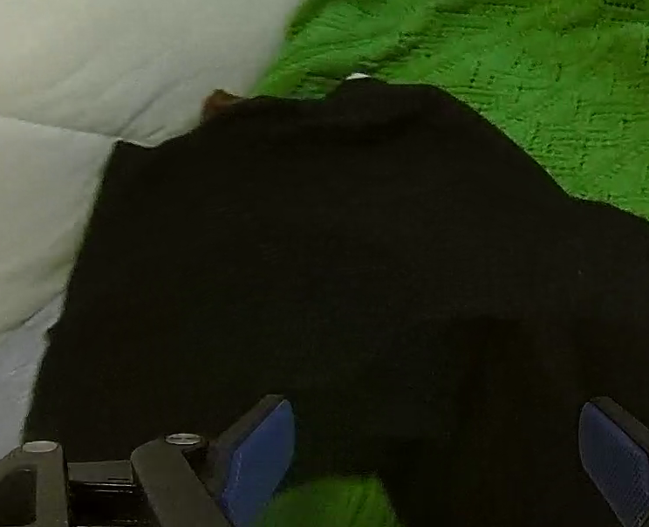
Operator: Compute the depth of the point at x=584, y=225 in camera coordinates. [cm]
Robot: 27.0
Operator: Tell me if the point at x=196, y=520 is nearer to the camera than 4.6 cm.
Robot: no
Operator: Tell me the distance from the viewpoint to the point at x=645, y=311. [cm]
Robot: 23.1
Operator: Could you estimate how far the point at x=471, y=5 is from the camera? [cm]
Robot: 43.7
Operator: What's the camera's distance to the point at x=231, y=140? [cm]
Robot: 38.2
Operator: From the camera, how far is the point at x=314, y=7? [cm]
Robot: 45.2
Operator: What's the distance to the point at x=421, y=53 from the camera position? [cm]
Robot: 42.6
